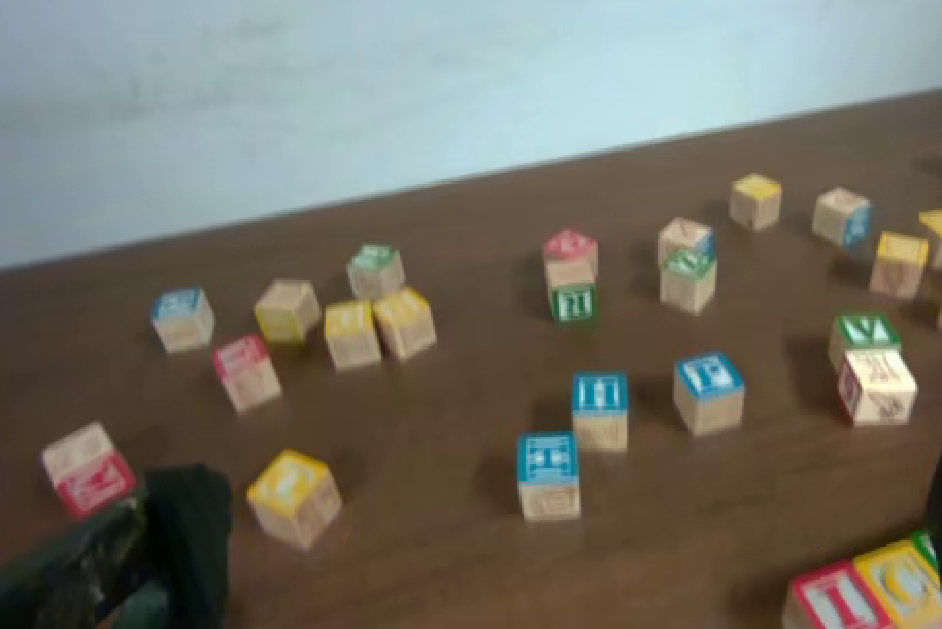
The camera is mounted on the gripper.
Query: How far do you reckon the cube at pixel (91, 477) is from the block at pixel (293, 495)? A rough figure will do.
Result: 13 cm.
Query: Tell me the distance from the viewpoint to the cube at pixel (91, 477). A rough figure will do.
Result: 36 cm.
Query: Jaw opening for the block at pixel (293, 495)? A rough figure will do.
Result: 4 cm.
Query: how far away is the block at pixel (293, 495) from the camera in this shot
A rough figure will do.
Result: 33 cm.
